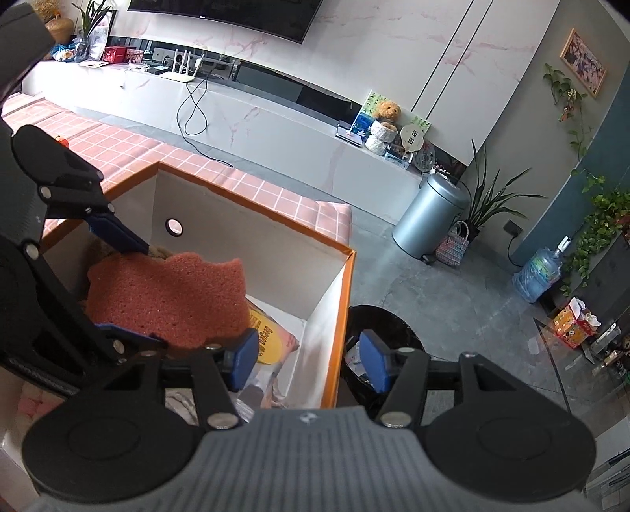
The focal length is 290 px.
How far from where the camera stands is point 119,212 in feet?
0.709

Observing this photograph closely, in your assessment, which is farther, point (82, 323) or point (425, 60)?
point (425, 60)

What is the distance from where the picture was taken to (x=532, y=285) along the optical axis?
1715mm

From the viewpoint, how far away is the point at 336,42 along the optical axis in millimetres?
1253

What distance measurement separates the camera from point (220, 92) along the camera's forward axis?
4.240ft

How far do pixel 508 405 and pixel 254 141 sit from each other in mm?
1566

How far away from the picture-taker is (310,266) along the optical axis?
0.286 meters

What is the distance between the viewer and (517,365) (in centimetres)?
118.4

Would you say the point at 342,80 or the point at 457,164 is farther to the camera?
the point at 457,164

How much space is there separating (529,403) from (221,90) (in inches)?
65.98

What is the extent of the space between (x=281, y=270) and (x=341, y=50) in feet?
5.055

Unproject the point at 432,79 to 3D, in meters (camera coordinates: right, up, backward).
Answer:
(0.678, 1.029, -1.290)

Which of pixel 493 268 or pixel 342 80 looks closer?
pixel 342 80

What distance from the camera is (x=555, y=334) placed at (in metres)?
1.630

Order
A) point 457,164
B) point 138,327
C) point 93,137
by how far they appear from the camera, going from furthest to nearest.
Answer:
point 457,164
point 93,137
point 138,327

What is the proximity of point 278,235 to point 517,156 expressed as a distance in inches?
75.32

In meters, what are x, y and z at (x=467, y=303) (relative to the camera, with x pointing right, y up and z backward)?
(0.816, -0.196, -1.377)

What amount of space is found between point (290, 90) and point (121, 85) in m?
1.036

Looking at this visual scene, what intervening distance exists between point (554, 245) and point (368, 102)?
5.823 ft

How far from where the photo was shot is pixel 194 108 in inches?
52.41

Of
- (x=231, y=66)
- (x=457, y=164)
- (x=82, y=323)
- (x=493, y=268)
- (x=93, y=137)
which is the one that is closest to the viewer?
(x=82, y=323)

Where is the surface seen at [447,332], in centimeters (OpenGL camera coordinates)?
(59.1, -28.7, -114.9)

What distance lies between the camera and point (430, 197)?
1.288 metres
